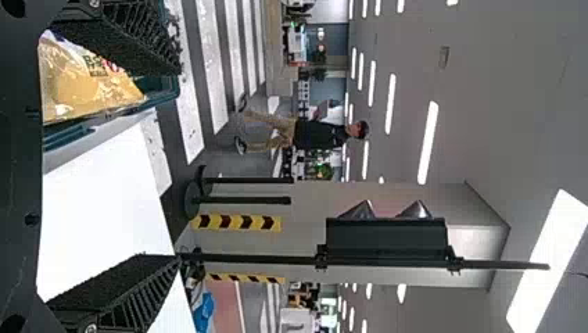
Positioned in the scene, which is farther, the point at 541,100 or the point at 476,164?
the point at 476,164

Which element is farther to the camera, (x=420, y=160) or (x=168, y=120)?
(x=420, y=160)

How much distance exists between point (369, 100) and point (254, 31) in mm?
4609

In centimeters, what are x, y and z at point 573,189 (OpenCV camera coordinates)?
(173.5, 15.1, 185.2)

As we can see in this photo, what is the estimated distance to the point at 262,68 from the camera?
6.025 m

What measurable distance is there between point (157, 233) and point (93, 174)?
0.786 feet

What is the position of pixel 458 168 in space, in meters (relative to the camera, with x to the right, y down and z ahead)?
(1.836, 0.039, 3.348)

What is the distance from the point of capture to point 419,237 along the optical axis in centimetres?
176.9

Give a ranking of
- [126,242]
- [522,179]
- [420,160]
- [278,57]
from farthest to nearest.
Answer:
[278,57] → [420,160] → [522,179] → [126,242]

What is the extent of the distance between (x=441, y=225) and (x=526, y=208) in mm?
1027

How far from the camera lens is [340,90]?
14076 millimetres

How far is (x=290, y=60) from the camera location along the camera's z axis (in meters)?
9.423

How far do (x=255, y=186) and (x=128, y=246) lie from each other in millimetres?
2707

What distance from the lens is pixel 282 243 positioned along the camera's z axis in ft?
8.811

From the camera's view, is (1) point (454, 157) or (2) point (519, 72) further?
(1) point (454, 157)

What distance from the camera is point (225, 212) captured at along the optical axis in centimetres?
275.7

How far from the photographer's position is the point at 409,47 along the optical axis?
202.03 inches

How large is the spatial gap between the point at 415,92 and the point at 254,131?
2.717m

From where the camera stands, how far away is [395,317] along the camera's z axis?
18.291 ft

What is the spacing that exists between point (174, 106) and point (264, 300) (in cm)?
536.8

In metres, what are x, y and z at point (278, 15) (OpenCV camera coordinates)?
(-0.368, -3.410, 6.838)

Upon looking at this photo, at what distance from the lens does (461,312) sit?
3204 mm

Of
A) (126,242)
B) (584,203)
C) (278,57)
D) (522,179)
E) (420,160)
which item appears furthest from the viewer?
(278,57)
